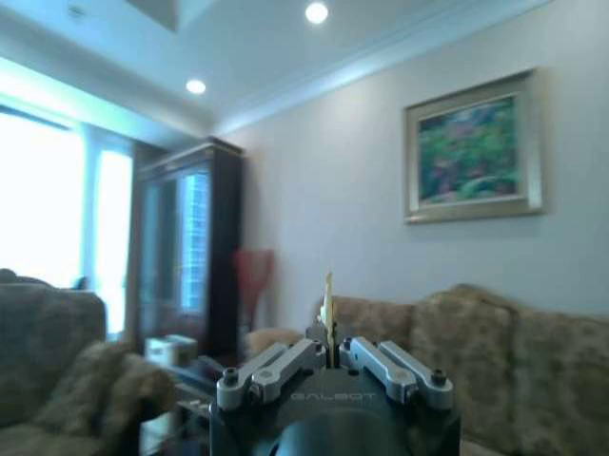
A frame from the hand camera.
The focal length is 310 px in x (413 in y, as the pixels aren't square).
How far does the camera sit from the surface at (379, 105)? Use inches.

about 96.3 in

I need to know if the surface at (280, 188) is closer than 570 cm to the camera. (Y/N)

Y

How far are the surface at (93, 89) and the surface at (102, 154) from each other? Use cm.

about 130.1 cm

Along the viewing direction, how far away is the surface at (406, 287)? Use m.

about 2.197 m

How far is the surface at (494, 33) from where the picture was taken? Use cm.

about 198.9 cm

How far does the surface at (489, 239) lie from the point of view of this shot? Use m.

about 1.910 m

